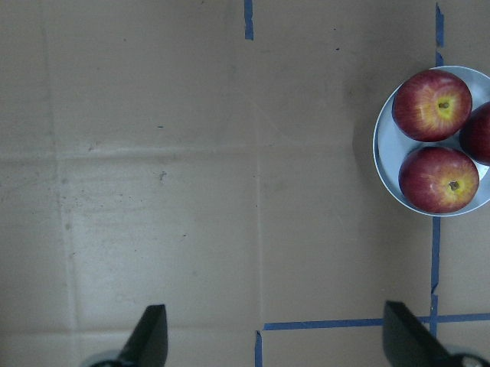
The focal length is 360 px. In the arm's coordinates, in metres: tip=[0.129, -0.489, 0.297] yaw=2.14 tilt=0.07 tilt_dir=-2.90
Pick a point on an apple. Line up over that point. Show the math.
Apple: at (432, 102)
Going straight down, the gripper lands at: (253, 221)
Error right in the picture ≈ 0.186 m
Error up in the picture ≈ 0.129 m
Picture right, in the arm's axes = (cos(yaw), sin(yaw)) = (cos(2.14), sin(2.14)) = (-0.539, 0.842)
Picture up, in the arm's axes = (-sin(yaw), cos(yaw)) = (-0.842, -0.539)
Move = error right × picture right + error up × picture up = 0.186 × (-0.539, 0.842) + 0.129 × (-0.842, -0.539) = (-0.209, 0.087) m
Goal = tip + move = (0.129, -0.489) + (-0.209, 0.087) = (-0.080, -0.402) m
Length of the move = √((-0.209)² + 0.087²) = 0.226 m
Lined up before the move (within 0.02 m)? 0.226 ≥ 0.02, so no
